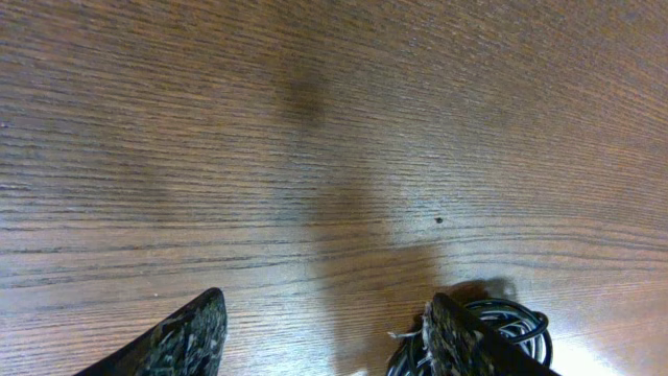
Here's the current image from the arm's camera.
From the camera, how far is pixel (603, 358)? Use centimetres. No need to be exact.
Pixel (603, 358) sits about 34 cm away.

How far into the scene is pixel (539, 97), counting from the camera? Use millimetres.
I'd estimate 145 mm.

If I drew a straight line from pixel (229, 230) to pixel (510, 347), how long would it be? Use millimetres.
I get 89 mm.

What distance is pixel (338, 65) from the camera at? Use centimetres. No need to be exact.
It's roughly 11 cm from the lens.

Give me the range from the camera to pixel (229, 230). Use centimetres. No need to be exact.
Depth: 12 cm.

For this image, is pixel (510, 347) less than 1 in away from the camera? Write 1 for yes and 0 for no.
0

